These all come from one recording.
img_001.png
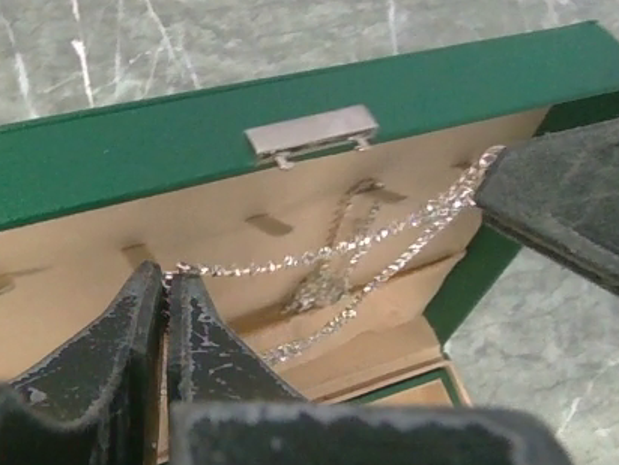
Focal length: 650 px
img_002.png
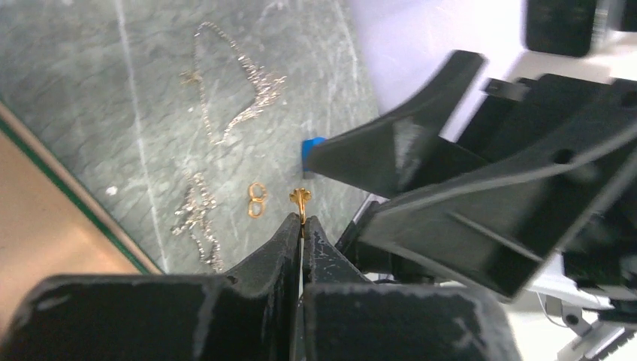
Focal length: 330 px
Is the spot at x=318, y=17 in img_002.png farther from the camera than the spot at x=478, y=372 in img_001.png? Yes
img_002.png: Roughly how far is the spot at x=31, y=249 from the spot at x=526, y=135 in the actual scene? Approx. 25.6 cm
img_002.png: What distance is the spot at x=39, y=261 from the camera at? Approx. 16.6 cm
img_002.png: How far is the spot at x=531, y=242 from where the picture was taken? Approx. 13.7 cm
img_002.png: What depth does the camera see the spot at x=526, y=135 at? Approx. 15.9 cm
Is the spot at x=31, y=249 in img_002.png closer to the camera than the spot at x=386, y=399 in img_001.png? Yes
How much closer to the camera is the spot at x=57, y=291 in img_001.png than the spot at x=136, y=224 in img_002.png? 6.1 cm
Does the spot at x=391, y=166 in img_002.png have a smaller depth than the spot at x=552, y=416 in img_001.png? Yes
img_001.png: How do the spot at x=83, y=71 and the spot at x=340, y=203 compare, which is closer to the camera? The spot at x=340, y=203
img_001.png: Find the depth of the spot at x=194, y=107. Approx. 15.4 cm
